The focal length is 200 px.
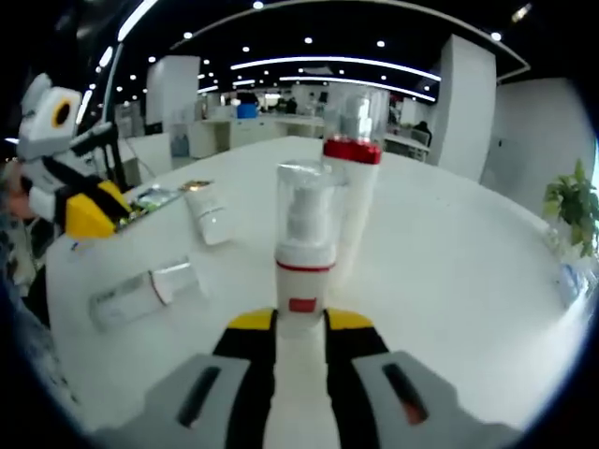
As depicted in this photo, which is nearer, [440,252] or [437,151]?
[440,252]

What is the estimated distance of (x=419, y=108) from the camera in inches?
152.64

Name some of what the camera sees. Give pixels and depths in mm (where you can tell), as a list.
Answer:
- clear cap [304, 257]
- taller red-collared white bottle [353, 186]: 115 mm

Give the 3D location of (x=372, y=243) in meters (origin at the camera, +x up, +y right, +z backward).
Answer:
(-0.027, 0.093, -0.245)

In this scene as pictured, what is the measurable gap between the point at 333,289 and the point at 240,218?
6.77 inches

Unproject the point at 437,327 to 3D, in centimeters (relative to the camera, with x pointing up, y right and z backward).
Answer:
(-10.1, 13.1, -13.5)

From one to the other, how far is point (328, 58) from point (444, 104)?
3173 mm

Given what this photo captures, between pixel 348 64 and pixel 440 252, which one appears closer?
pixel 440 252

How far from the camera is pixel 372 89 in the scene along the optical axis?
0.304ft

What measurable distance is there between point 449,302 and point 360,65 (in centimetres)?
584.2

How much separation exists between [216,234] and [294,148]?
59.5 centimetres

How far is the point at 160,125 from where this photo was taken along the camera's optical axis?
9.297ft

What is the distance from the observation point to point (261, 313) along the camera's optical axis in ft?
0.33

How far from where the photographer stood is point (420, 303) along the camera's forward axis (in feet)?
0.53

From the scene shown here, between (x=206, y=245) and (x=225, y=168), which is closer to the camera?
(x=206, y=245)

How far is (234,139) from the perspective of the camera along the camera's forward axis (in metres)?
2.75

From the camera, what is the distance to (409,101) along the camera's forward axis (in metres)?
3.90

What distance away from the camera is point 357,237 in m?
0.14
